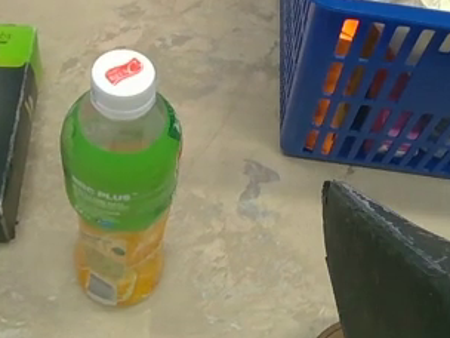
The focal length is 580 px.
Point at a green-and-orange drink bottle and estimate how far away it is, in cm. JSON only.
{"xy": [120, 181], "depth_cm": 28.2}
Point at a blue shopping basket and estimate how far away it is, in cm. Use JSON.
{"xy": [440, 125], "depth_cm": 43.9}
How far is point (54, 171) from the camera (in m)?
0.477
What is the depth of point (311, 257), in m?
0.450
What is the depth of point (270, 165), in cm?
50.0
